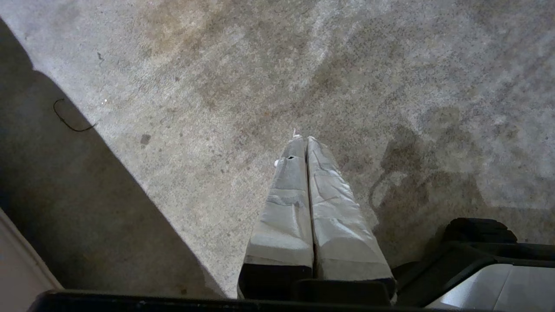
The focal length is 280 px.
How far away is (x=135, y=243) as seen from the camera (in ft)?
1.915

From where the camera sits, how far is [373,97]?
554 mm

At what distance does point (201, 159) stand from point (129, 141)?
0.510 feet

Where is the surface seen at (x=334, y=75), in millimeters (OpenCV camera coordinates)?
(114, -169, 555)

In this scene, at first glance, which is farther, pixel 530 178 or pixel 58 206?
pixel 58 206

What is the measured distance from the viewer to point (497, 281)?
0.313 m

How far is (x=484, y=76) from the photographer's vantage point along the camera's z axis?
1.785 ft

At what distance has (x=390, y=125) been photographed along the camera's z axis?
55.5 cm

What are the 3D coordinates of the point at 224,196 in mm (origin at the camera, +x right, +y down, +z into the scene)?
(-107, 73, 573)

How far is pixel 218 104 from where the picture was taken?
566 mm

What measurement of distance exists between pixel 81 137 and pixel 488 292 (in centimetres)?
72.4

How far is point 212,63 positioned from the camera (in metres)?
0.563

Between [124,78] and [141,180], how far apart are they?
213 mm

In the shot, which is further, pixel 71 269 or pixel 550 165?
pixel 71 269

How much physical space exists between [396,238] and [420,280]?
0.676 ft

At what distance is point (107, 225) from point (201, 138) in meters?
0.271

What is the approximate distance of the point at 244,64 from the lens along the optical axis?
0.560 metres

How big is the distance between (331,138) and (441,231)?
289 millimetres

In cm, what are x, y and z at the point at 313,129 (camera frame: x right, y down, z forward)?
(7.1, -6.1, 56.1)

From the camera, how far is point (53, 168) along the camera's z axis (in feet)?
1.918
